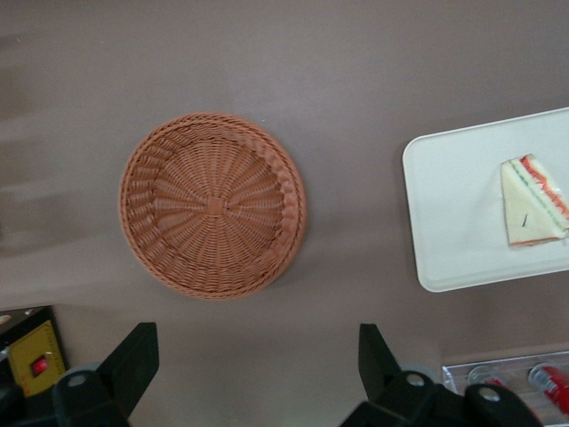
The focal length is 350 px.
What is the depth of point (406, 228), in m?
0.579
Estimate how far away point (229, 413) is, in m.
0.659
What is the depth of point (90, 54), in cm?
54.8
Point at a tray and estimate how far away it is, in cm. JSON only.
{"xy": [453, 222], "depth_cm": 57.3}
